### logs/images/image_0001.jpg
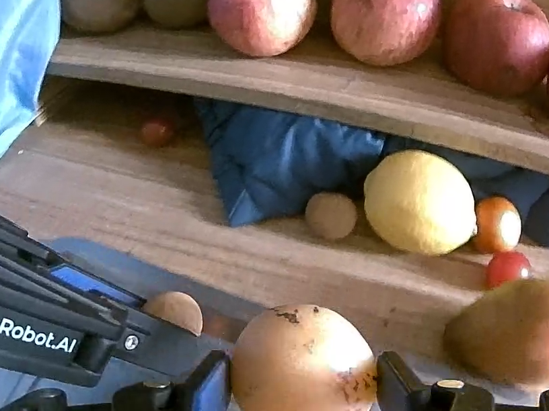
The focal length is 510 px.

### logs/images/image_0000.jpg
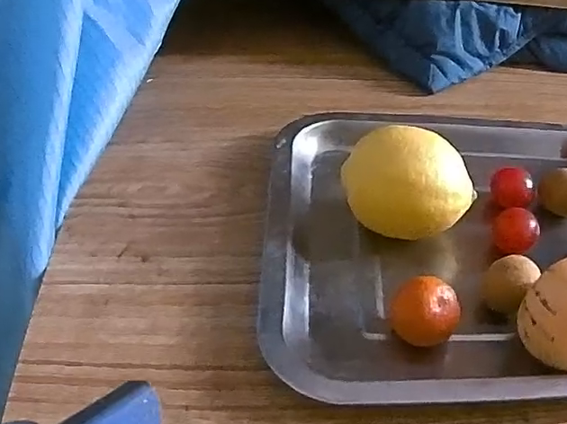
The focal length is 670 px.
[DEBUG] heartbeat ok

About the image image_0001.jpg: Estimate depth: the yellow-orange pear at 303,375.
5.1 in

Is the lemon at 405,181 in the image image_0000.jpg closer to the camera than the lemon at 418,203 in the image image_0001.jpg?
No

